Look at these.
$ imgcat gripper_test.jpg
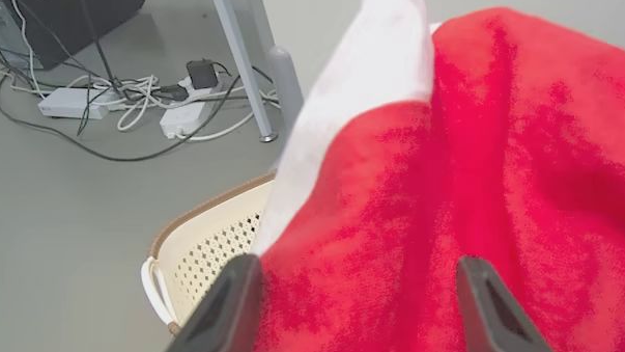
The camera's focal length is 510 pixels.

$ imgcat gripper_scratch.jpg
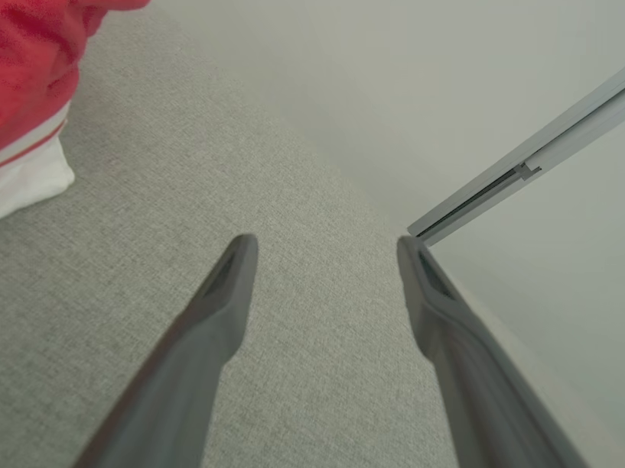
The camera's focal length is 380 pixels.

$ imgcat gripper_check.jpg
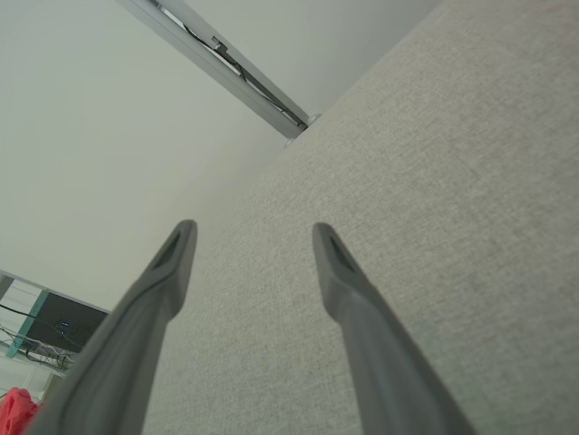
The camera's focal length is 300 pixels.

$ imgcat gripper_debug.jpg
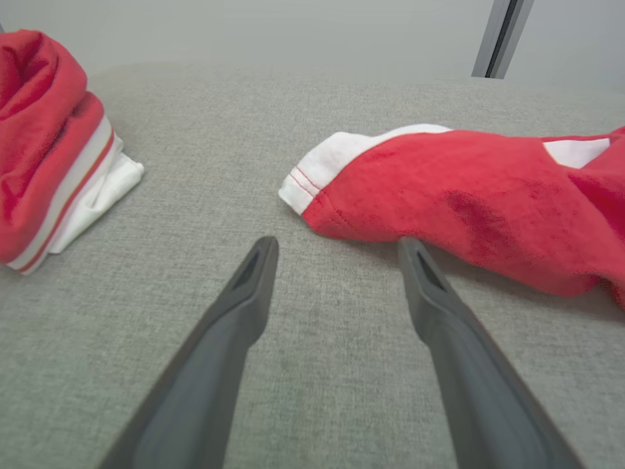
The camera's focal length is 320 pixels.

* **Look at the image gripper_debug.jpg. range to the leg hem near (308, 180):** 16.4 centimetres.
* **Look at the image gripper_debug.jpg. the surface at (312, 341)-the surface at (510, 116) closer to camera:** The surface at (312, 341).
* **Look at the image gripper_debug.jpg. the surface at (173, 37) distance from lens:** 64.2 centimetres.
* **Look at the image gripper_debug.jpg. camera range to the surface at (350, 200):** 14.8 centimetres.
